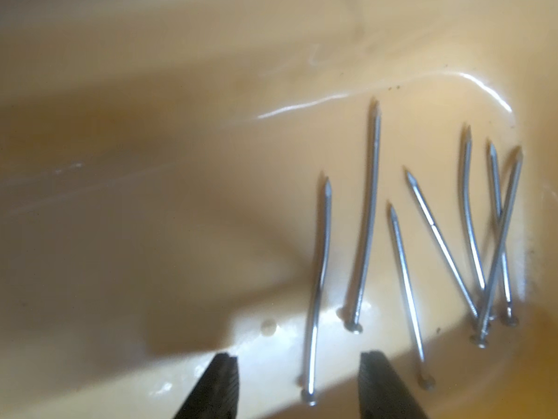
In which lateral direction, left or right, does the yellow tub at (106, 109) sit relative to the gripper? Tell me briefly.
Left.
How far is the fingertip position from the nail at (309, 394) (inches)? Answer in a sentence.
I estimate 1.1 in.
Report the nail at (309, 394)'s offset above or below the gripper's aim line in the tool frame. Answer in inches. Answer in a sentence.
The TCP, moving up or down in the gripper's own frame to center on the nail at (309, 394), needs to go 1.0 in down.
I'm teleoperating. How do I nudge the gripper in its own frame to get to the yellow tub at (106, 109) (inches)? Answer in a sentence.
It's 1.9 in left, 2.7 in up and 0.7 in forward.
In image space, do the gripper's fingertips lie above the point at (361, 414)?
Yes.
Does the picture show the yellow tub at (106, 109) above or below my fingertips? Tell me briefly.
The yellow tub at (106, 109) appears above the fingertips in the picture.
